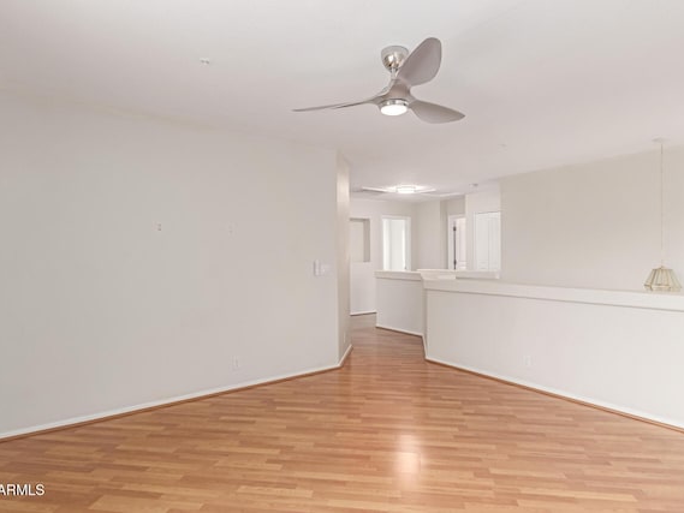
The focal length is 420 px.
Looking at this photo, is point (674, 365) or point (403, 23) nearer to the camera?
point (403, 23)

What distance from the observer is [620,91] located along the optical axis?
302 cm

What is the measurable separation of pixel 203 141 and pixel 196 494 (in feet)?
9.47

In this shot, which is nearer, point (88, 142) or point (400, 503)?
point (400, 503)

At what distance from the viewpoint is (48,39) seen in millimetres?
2271

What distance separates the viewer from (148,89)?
298 cm

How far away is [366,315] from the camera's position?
29.1 ft

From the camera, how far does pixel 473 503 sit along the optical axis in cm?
219

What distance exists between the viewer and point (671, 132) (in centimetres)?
407

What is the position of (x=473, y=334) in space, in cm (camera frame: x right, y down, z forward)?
(147, 87, 468)

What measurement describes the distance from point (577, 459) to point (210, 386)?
3.02m

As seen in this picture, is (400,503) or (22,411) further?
(22,411)

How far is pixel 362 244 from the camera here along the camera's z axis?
9.18 metres

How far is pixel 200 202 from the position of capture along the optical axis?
3861mm

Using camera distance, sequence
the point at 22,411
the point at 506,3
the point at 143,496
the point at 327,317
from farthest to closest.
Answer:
the point at 327,317 → the point at 22,411 → the point at 143,496 → the point at 506,3

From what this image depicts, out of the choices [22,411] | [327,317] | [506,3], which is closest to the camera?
[506,3]

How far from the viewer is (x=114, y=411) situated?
3.42 meters

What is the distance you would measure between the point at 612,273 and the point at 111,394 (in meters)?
5.66

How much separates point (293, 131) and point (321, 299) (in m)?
1.84

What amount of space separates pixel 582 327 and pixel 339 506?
275cm

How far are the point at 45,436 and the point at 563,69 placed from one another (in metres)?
4.37

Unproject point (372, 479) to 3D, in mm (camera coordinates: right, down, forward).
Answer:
(175, 1297, 2425)

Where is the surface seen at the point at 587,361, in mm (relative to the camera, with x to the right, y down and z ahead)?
(2182, 930, 3709)
